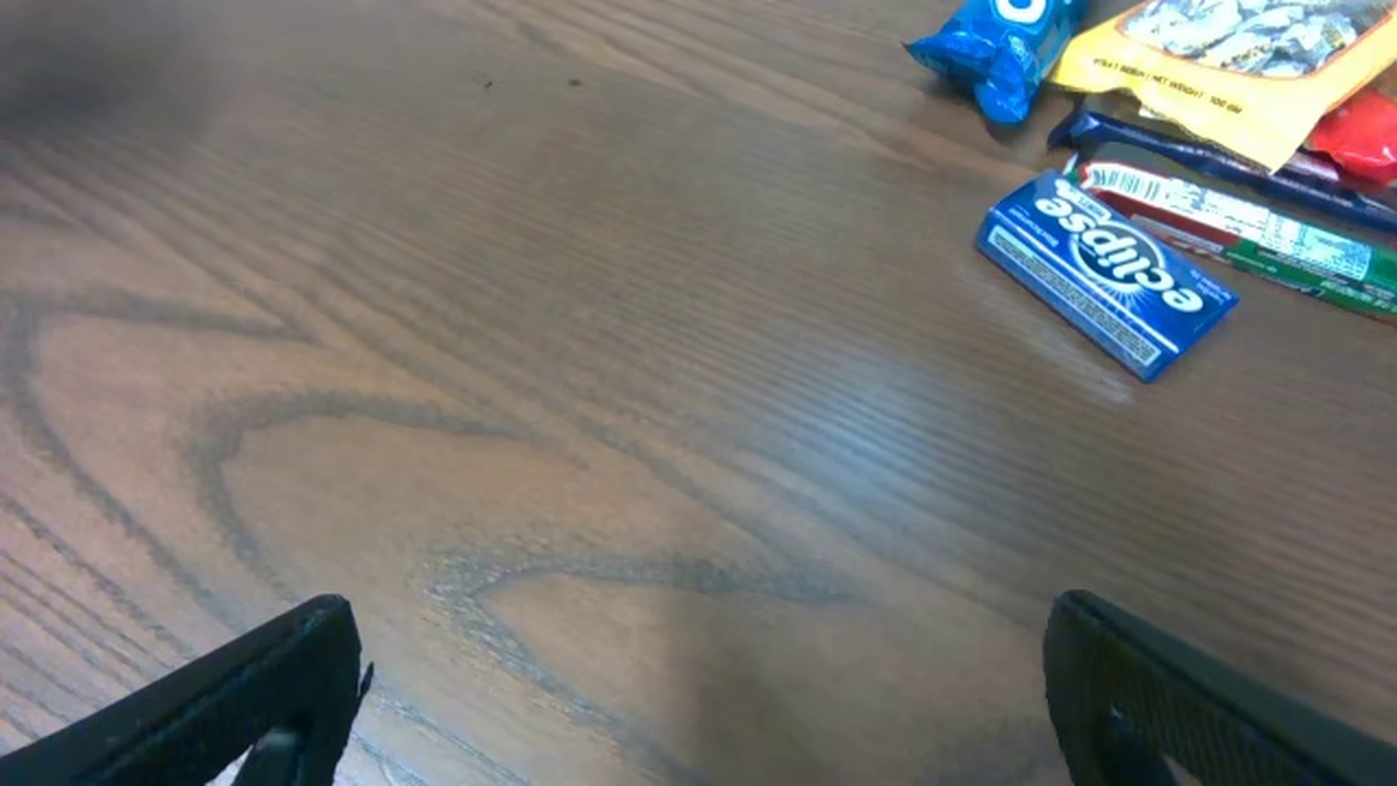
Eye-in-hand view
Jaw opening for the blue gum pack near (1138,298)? The width of the blue gum pack near (1138,298) is 3.7 cm.
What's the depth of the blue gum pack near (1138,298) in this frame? From the viewpoint of this photo, the blue gum pack near (1138,298) is 22.5 cm away.
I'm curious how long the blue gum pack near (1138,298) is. End to end, the blue gum pack near (1138,298) spans about 7.6 cm.
